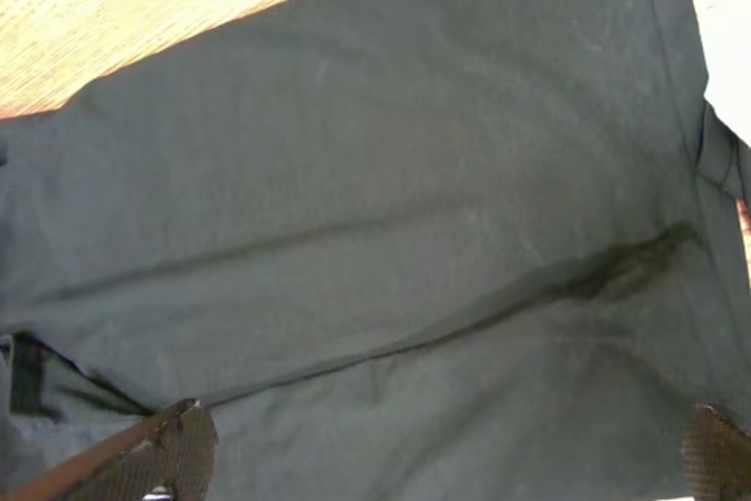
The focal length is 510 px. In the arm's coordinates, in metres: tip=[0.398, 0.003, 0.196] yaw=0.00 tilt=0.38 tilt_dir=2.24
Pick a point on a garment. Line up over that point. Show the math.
Garment: pixel (365, 225)
Spot straight below the gripper: (535, 257)
Error right in the picture: about -0.107 m
Error up in the picture: about 0.016 m
Picture right, in the arm's axes = (cos(yaw), sin(yaw)) = (cos(0.00), sin(0.00)) = (1.000, 0.000)
Picture up, in the arm's axes = (-sin(yaw), cos(yaw)) = (0.000, 1.000)
Move = error right * picture right + error up * picture up = -0.107 * (1.000, 0.000) + 0.016 * (0.000, 1.000) = (-0.107, 0.016) m
Goal = tip + move = (0.398, 0.003) + (-0.107, 0.016) = (0.291, 0.019) m
Distance to move = sqrt((-0.107)^2 + 0.016^2) = 0.108 m
Lined up to begin with (within 0.02 m)? 0.108 >= 0.02, so no
